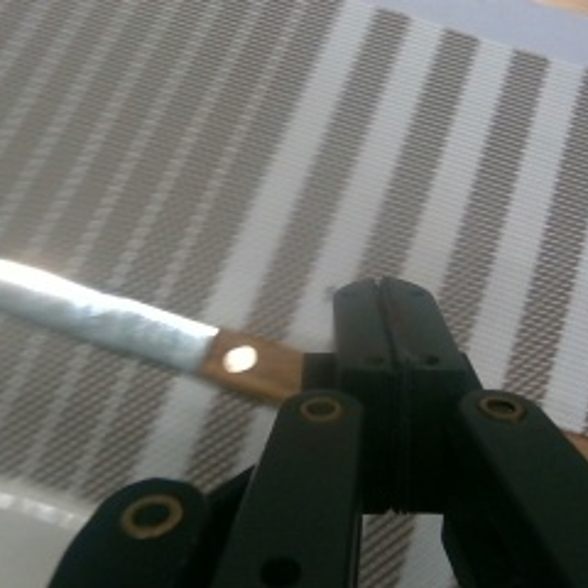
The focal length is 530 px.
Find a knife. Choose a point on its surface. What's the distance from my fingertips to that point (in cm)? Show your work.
Where the fingertips would meet: at (372, 324), depth ≈ 11.2 cm
Knife: at (231, 358), depth ≈ 13.2 cm
Ahead = object depth - fingertip depth = 13.2 - 11.2 = 2.0 cm
Right of the fingertips ≈ -3.3 cm
Down from the fingertips ≈ 1.0 cm
Straight-line distance = √(ahead² + right² + down²) = √(2.0² + (-3.3)² + 1.0²) = 4.0 cm
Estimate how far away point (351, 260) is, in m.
0.146
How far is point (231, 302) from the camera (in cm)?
14.2
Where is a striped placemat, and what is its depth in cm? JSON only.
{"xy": [229, 155], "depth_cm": 15.4}
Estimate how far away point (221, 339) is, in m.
0.137
